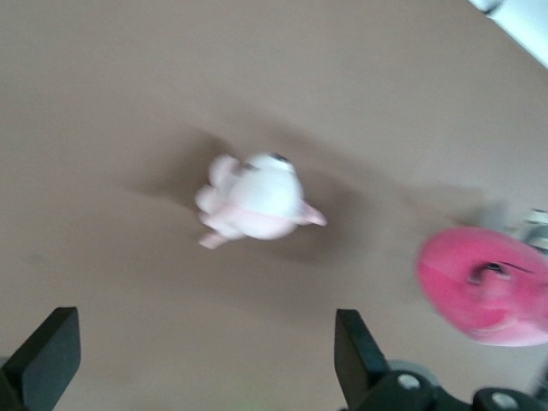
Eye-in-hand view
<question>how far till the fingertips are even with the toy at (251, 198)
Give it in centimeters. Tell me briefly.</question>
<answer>Along the tool axis, the toy at (251, 198) sits beyond the tool tip by 38 centimetres.</answer>
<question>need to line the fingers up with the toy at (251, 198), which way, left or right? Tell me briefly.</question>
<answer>Measured against the claw, the toy at (251, 198) lies right.</answer>
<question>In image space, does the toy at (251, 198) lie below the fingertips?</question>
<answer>No.</answer>
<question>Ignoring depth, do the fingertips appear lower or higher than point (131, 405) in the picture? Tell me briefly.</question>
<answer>In the picture, the fingertips appear higher than point (131, 405).</answer>
